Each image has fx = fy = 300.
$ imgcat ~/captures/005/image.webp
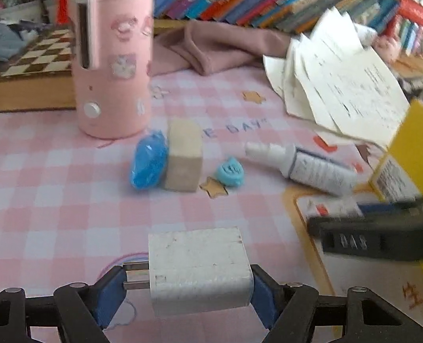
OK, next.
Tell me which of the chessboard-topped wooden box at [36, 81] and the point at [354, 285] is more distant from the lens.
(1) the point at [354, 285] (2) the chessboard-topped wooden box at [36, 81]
2
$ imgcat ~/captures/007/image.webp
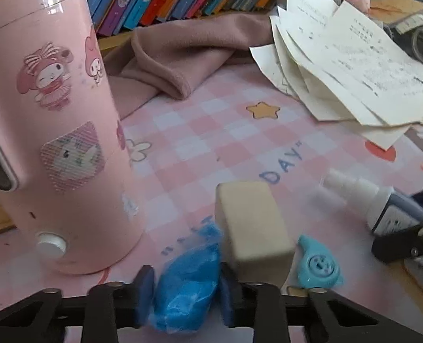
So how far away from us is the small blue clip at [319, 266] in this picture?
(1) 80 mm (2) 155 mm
2
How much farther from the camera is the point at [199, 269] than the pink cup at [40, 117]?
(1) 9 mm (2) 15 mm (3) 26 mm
3
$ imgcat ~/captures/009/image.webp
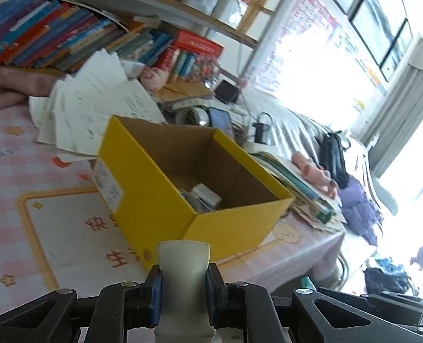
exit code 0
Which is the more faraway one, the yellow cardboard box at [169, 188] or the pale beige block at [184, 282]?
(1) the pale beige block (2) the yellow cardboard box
2
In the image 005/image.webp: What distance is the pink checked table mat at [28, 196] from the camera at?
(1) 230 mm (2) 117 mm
1
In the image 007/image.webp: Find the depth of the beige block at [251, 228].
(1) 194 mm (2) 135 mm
2
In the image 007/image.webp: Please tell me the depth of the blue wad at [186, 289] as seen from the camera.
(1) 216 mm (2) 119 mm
2
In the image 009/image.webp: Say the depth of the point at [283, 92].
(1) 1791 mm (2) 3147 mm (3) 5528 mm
1
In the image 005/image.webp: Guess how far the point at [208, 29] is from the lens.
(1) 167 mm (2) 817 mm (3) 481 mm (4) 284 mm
3
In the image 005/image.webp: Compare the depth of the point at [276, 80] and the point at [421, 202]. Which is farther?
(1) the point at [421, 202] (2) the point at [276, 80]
2
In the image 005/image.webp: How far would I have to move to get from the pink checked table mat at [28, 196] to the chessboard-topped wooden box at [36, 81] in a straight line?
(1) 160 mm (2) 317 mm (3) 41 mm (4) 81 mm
1
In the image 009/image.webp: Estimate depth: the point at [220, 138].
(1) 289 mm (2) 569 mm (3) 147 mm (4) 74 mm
2
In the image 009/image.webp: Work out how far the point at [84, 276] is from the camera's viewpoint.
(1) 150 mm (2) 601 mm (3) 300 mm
3
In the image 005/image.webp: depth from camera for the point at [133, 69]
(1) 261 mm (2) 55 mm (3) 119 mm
1
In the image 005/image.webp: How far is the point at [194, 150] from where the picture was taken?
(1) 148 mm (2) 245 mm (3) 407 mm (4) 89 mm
2
